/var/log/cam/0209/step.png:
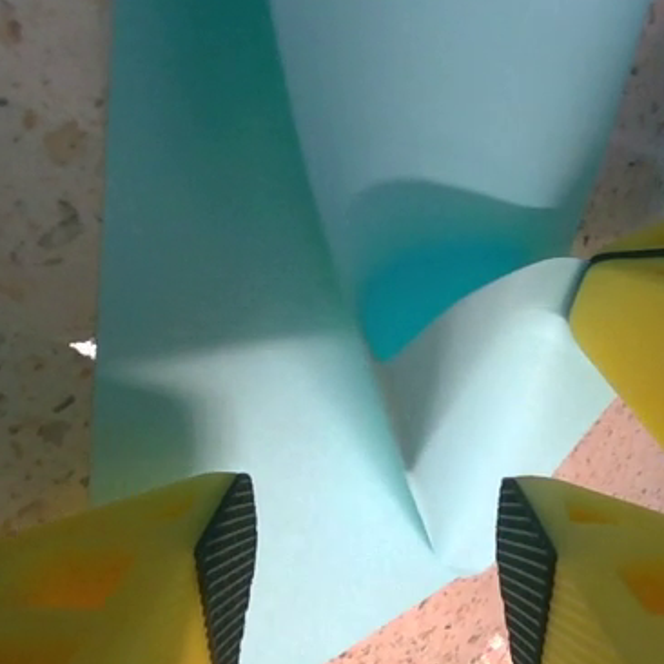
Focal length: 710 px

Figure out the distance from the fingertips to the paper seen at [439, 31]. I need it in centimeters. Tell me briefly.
Around 6.4 cm to the paper seen at [439, 31].

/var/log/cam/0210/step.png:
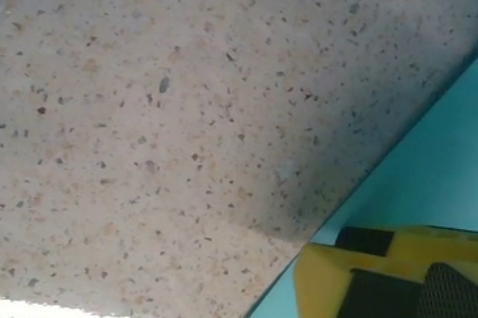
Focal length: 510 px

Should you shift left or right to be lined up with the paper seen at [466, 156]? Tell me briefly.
Confirmed: right.

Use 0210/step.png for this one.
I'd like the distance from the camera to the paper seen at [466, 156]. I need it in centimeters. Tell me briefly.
About 24.5 cm.

